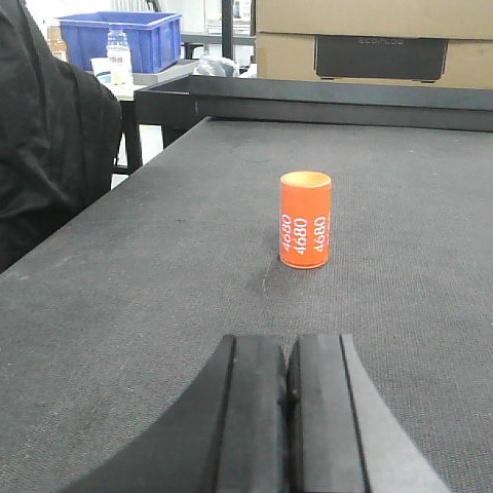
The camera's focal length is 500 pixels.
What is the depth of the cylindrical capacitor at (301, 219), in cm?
43.9
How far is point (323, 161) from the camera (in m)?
0.762
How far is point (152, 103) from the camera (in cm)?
115.5
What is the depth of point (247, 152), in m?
0.817
